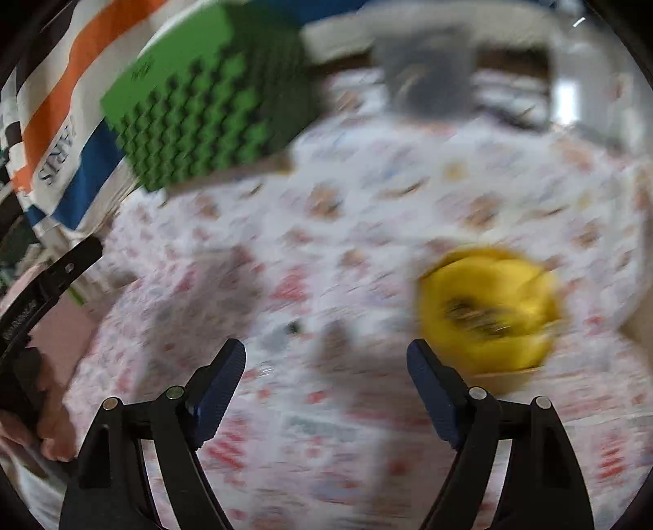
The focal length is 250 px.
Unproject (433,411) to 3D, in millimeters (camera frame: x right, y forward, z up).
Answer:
(39, 76, -50)

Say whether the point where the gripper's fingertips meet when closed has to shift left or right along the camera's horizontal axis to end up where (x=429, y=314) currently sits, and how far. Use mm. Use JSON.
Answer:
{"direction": "right", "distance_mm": 71}

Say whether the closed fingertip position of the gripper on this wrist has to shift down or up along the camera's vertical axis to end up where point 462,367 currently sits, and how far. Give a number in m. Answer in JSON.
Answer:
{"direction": "down", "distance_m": 0.020}

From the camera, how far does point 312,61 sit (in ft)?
0.64

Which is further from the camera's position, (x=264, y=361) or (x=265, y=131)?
(x=264, y=361)

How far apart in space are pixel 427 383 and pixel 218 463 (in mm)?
171

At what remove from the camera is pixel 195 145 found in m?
0.16

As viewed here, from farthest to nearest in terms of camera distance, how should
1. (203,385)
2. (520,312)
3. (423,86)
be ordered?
(520,312) → (423,86) → (203,385)

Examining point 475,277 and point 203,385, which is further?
point 475,277

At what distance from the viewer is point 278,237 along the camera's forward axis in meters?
0.25

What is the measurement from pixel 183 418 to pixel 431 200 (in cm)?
20.1

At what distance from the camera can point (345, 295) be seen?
0.769 feet

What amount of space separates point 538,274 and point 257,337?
0.833 feet

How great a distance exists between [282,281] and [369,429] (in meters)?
0.17

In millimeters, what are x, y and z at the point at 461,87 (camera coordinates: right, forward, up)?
(99, 124, 137)

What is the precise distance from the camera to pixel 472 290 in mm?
184

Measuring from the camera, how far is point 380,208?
0.20 metres

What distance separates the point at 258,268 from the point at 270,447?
0.632 feet

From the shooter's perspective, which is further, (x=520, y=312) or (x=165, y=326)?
(x=165, y=326)

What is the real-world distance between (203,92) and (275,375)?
0.741 feet

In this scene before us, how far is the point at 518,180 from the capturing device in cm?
13.7

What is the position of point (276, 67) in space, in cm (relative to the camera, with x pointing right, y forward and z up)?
(-3.9, 14.1, 15.9)

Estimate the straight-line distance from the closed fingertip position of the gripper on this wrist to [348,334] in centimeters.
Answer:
8.2

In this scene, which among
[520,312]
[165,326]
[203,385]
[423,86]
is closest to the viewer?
[203,385]

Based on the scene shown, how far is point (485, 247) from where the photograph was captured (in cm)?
18.8

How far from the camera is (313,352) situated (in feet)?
0.67

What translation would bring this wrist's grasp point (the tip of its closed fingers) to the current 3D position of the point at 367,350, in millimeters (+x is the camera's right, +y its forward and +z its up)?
(32, 65, -25)
